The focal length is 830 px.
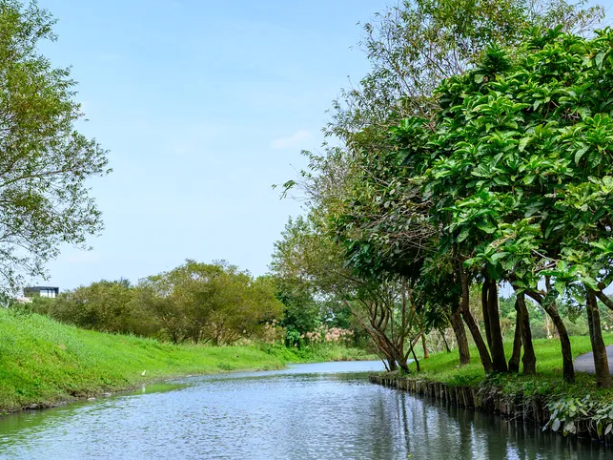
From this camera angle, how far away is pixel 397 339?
131 feet

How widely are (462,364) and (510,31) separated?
1564 centimetres

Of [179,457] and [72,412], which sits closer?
[179,457]

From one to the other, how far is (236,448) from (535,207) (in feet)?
27.5

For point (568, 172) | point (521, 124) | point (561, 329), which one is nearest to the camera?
point (568, 172)

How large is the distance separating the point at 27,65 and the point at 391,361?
78.3ft

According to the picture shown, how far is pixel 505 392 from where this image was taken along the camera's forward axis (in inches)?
785

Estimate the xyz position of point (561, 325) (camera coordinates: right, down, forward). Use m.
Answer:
(5.73, 2.15, 18.62)

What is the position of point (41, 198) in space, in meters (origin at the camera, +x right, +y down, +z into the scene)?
(-7.38, -0.89, 23.20)

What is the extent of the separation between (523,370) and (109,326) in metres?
46.0

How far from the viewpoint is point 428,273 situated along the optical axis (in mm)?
19490

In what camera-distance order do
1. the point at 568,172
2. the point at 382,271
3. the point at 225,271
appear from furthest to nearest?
the point at 225,271 → the point at 382,271 → the point at 568,172

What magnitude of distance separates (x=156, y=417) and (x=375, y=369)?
3398 centimetres

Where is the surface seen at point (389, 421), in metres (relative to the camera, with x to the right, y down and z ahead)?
(2.17, 5.00, 21.78)

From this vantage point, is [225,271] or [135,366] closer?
[135,366]

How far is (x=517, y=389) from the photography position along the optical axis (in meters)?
19.3

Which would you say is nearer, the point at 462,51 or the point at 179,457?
the point at 179,457

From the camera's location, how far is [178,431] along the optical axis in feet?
67.5

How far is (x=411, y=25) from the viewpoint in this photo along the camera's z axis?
68.5 ft

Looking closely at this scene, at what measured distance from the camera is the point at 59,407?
27822 mm

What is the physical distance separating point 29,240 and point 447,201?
13.7m

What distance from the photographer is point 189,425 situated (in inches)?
872

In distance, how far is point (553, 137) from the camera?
12825 mm
